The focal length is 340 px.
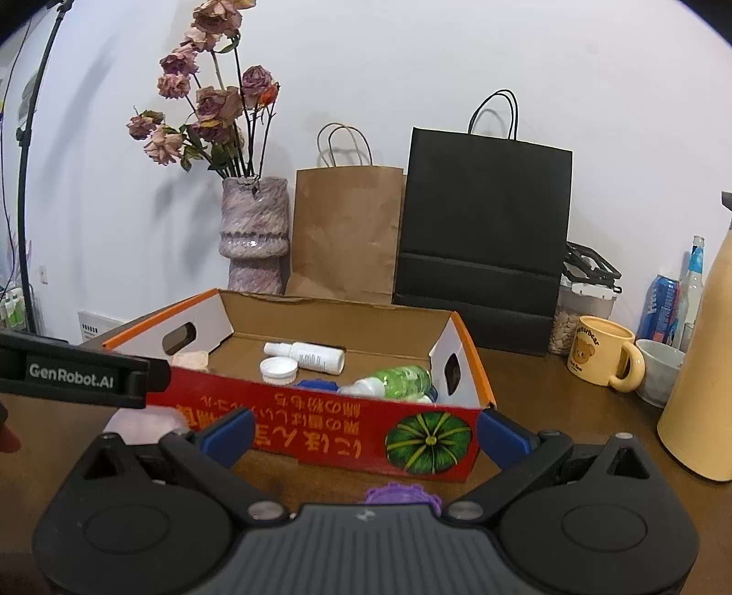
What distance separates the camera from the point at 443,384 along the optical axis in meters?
0.340

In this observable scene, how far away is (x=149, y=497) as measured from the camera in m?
0.051

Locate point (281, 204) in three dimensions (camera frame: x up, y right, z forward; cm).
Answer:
(23.0, -15.8, 57.6)

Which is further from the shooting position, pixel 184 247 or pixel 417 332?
pixel 184 247

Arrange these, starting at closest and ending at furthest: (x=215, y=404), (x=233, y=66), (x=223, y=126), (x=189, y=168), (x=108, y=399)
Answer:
(x=108, y=399), (x=215, y=404), (x=223, y=126), (x=189, y=168), (x=233, y=66)

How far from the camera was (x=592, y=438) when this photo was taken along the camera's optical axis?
0.287 metres

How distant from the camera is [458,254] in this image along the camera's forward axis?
1.606 ft

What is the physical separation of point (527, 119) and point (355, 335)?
0.501 m

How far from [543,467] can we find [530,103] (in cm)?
65.7

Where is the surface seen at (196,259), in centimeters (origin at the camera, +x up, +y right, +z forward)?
(17.3, -41.9, 74.6)

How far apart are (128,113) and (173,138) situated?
21.39 inches

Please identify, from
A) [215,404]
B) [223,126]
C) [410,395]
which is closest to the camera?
[215,404]

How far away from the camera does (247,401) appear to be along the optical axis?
22.9 cm

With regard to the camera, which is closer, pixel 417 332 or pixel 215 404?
pixel 215 404

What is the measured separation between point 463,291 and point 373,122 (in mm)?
364

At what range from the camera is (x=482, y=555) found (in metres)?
0.043

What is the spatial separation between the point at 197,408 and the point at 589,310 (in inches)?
21.48

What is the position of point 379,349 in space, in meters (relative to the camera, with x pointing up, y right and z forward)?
(-0.026, 0.016, 0.451)

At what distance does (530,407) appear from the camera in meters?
0.346

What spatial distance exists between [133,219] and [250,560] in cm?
103.6

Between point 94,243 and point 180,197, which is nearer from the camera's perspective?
point 180,197

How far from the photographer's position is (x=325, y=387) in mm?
326

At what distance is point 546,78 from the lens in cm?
44.2
